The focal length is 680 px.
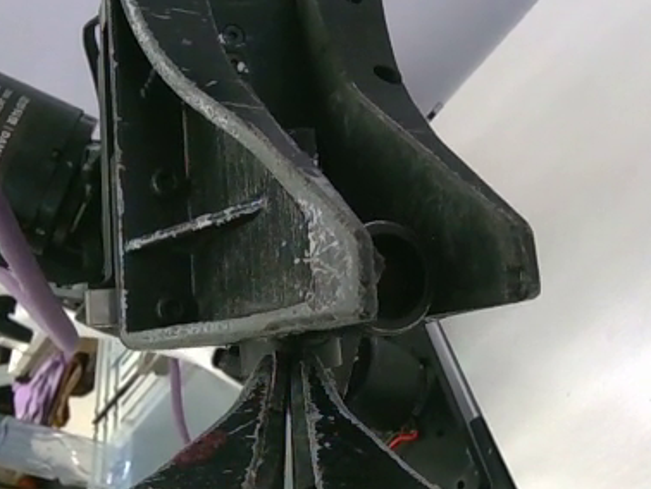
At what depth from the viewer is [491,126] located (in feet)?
1.821

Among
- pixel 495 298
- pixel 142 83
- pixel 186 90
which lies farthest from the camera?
pixel 142 83

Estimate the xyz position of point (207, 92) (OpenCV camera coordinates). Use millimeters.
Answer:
(-23, -30, 135)

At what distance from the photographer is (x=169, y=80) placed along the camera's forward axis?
0.463 feet

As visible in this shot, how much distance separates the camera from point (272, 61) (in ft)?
0.594

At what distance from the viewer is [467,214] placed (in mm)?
117

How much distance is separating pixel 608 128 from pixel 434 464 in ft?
0.830

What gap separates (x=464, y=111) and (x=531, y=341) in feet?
0.797

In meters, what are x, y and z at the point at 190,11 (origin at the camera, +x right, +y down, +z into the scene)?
(-0.031, -0.054, 0.157)

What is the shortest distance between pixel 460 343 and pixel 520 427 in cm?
8.5

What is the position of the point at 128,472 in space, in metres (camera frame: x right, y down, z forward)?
(-0.246, 0.284, 0.820)

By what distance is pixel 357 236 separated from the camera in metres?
0.097

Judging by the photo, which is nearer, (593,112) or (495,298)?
(495,298)

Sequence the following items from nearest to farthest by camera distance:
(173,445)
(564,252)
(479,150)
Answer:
1. (564,252)
2. (479,150)
3. (173,445)

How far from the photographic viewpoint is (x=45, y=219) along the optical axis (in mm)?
235

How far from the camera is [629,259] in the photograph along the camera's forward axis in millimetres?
403

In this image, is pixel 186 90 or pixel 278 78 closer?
pixel 186 90

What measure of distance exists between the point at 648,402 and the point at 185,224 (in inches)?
12.07

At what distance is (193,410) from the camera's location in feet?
2.481

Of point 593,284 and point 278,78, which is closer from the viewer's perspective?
point 278,78

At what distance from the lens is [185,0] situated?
0.520ft

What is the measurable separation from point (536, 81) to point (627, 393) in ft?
0.884

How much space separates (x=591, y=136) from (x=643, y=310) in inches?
5.53
